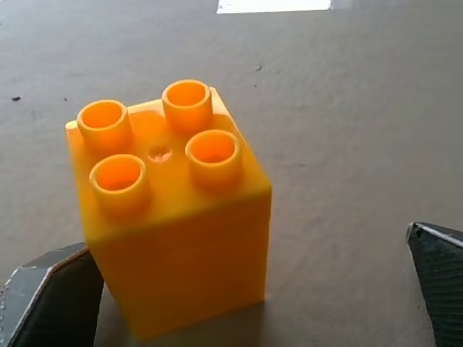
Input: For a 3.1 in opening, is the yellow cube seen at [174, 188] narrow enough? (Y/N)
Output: Y
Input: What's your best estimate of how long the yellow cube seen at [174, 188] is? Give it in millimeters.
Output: 48 mm or so.
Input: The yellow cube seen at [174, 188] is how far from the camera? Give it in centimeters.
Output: About 7.5 cm from the camera.
